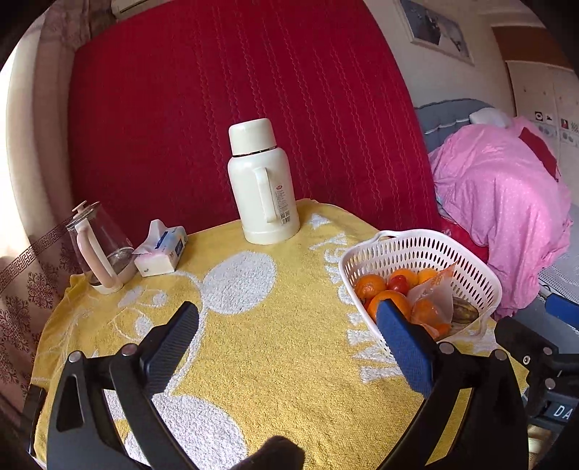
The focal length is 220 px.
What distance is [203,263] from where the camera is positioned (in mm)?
430

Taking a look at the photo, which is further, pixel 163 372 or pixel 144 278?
pixel 144 278

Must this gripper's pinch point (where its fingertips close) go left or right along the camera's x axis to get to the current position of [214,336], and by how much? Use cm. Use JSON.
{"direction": "left", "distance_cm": 9.6}

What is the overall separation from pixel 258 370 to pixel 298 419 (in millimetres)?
74

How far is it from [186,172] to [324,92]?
0.673 m

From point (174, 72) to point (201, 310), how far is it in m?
0.960

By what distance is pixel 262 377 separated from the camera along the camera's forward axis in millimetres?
205

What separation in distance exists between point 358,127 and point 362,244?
0.802 m

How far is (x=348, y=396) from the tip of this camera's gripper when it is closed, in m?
0.135

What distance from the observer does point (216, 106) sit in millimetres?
749

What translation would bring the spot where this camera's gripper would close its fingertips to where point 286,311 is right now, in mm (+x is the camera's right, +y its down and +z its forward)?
(0, 63, 157)

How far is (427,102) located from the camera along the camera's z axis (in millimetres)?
1091

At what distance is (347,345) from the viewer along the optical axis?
8.74 inches

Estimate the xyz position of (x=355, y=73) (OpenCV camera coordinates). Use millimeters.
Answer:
(324, -778, 804)

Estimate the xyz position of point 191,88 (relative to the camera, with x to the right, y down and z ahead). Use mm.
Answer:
(-395, -621, 705)

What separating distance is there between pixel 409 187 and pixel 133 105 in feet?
4.313

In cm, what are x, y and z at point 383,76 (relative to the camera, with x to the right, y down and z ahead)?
(48.1, -81.5, 82.3)

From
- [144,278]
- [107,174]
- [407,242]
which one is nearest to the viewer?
[407,242]

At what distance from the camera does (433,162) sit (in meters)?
1.083

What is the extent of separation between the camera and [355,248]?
0.263 meters

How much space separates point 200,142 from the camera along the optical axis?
766mm

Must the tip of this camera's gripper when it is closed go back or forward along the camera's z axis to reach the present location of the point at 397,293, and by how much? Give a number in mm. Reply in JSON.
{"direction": "forward", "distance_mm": 49}

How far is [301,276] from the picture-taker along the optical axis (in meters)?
0.342

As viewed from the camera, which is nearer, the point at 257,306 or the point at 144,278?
the point at 257,306

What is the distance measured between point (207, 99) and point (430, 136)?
4.260ft

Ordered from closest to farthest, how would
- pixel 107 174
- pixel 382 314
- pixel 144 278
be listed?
pixel 382 314 < pixel 144 278 < pixel 107 174

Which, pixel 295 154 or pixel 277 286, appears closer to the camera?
pixel 277 286
